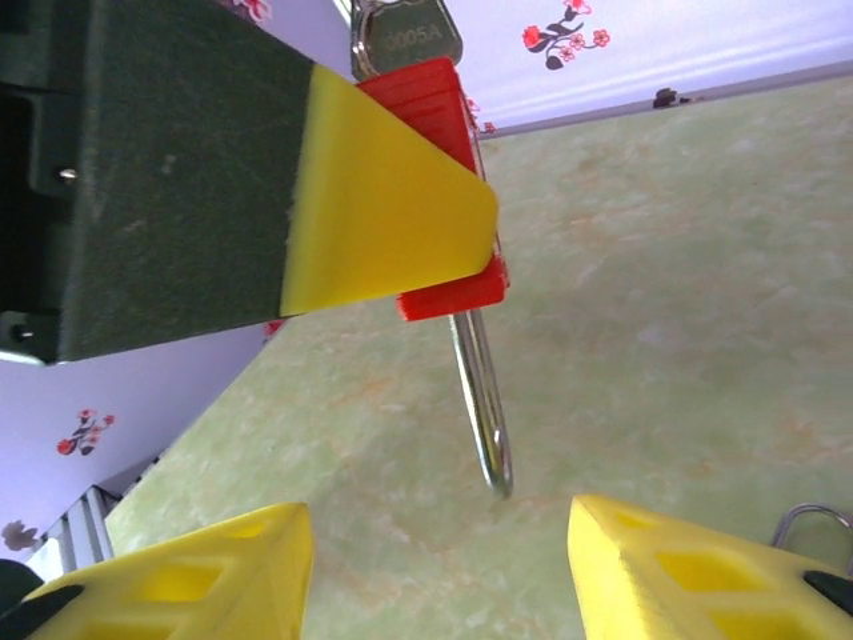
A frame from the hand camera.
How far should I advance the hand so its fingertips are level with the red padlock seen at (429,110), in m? 0.032
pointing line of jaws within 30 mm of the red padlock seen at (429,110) no
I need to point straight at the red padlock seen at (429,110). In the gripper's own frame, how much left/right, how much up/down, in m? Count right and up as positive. -0.002, 0.067
